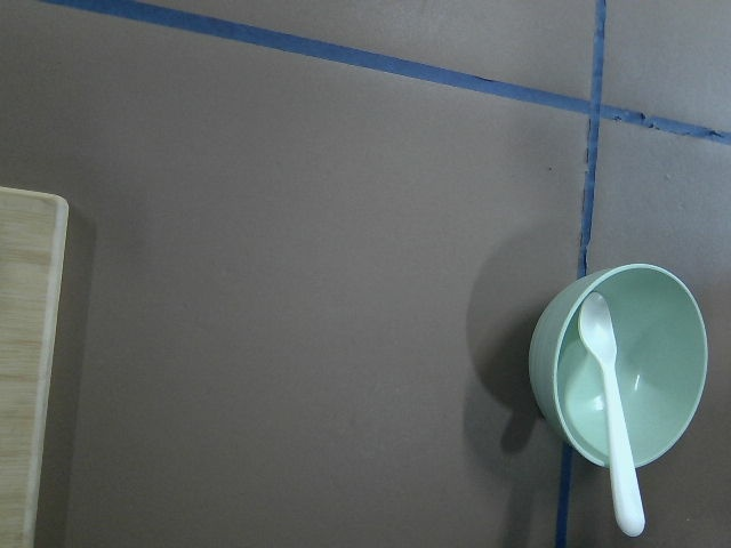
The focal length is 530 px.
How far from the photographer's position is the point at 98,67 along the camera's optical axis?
0.900 ft

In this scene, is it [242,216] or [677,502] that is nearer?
[242,216]

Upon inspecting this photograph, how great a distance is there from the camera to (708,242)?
1.453ft

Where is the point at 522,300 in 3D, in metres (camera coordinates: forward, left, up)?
(0.376, -0.111, -0.017)

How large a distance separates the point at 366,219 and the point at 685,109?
0.292m

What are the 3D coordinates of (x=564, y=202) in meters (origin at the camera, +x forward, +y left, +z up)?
(0.386, -0.144, 0.054)

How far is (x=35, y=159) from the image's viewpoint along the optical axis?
0.873 ft

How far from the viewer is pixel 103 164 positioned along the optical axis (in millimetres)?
277

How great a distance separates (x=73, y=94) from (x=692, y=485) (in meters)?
0.535

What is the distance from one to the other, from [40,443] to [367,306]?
7.40 inches

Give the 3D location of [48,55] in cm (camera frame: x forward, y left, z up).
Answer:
(26.6, 16.0, 11.2)

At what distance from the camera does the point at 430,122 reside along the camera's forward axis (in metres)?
0.344

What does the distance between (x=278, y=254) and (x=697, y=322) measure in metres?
0.292

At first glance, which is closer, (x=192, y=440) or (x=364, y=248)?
(x=192, y=440)

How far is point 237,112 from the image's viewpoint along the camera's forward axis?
300 mm

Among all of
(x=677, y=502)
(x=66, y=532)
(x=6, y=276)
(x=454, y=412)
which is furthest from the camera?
(x=677, y=502)

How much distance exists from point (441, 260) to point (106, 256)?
7.86 inches

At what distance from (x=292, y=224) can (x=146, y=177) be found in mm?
83

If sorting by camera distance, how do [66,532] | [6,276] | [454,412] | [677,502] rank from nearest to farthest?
[6,276] < [66,532] < [454,412] < [677,502]

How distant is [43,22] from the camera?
26.4 centimetres

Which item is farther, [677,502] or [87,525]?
[677,502]

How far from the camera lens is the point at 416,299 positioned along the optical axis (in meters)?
0.346

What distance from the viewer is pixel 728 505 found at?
466 millimetres
